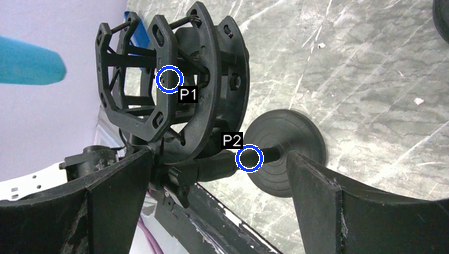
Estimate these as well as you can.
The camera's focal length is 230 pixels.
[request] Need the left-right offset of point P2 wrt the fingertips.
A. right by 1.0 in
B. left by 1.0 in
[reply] A
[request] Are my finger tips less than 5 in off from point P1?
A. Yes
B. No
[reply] A
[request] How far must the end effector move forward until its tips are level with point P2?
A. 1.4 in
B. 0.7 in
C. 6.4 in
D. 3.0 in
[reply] A
